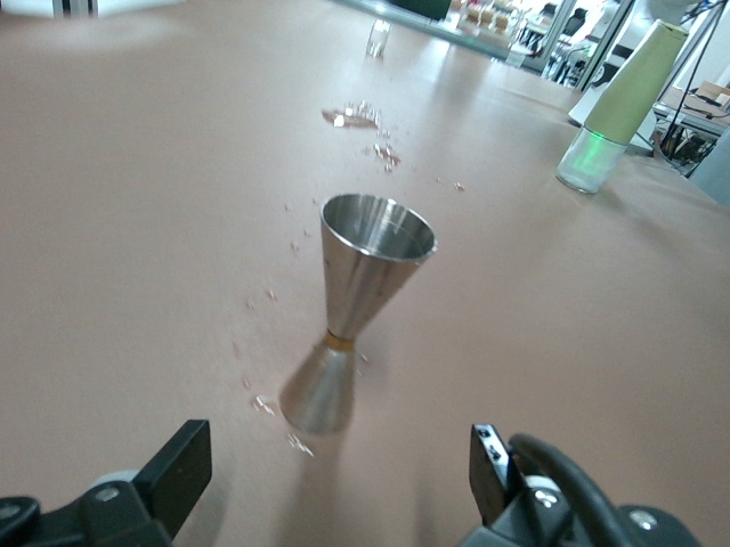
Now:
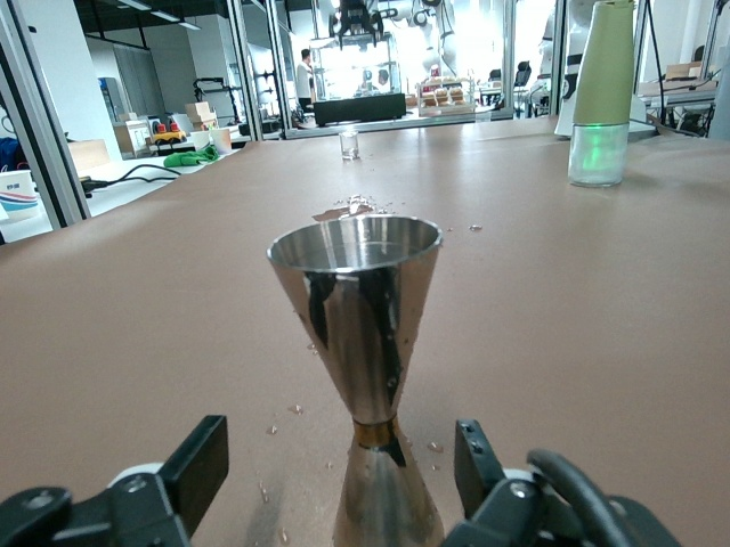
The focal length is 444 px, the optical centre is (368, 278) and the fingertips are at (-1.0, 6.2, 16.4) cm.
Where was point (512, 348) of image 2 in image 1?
[445, 307]
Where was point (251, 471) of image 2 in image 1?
[229, 328]
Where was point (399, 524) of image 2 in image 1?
[331, 402]
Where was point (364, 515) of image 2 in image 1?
[309, 389]
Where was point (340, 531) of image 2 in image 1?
[287, 392]
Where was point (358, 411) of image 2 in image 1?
[334, 326]
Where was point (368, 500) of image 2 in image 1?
[315, 381]
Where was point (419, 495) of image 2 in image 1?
[348, 388]
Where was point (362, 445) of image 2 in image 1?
[327, 346]
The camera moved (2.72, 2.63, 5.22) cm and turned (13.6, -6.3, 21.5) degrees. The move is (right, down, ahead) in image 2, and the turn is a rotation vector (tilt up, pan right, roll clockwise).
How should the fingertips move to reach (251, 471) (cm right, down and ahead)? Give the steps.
Match in image 1: (229, 328)
Lens distortion: small
Without the rotation = (229, 328) rotated by (-13.6, 6.3, -21.5) degrees = (322, 476)
Disparity in x = 322 - 251 = 71 px
Pixels from centre = 322 - 368 = -46 px
Depth = (focal length * move right - pixels from centre * move ahead) / disparity = (444 * 2.72 - (-46) * 5.22) / 71 = (1207.68 - (-240.12)) / 71 = 1447.8 / 71 = 20.4 cm
Right of the camera = (x - centre x) * depth / focal length = (251 - 368) * 20.4 / 444 = -5.4 cm
Down from the camera = (y - centre y) * depth / focal length = (471 - 278) * 20.4 / 444 = 8.9 cm
From the fingertips = (right, down, depth) - fingertips = (-5.4, 8.9, 20.4) - (-1.0, 6.2, 16.4) = (-4.4, 2.7, 4.0) cm
Is that point where the fingertips would close? no
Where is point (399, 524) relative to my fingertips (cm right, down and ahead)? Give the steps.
Match in image 1: (331, 402)
Lens distortion: small
Without the rotation = (331, 402) rotated by (-13.6, 6.3, -21.5) degrees = (452, 520)
Disparity in x = 452 - 399 = 53 px
Pixels from centre = 452 - 368 = 84 px
Depth = (focal length * move right - pixels from centre * move ahead) / disparity = (444 * 2.72 - 84 * 5.22) / 53 = (1207.68 - 438.48) / 53 = 769.2 / 53 = 14.5 cm
Right of the camera = (x - centre x) * depth / focal length = (399 - 368) * 14.5 / 444 = 1.0 cm
Down from the camera = (y - centre y) * depth / focal length = (524 - 278) * 14.5 / 444 = 8.0 cm
From the fingertips = (right, down, depth) - fingertips = (1.0, 8.0, 14.5) - (-1.0, 6.2, 16.4) = (2.0, 1.8, -1.9) cm
Is that point where the fingertips would close? no
